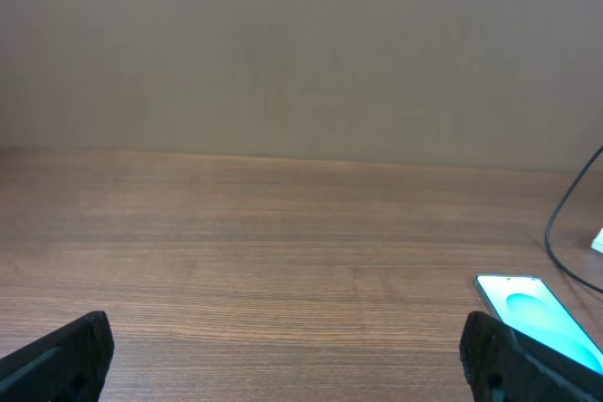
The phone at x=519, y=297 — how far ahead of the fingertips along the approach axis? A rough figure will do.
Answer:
Approx. 20 cm.
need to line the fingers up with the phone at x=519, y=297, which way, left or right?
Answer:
Right.
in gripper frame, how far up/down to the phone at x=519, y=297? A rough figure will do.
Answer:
Down: 17 cm.
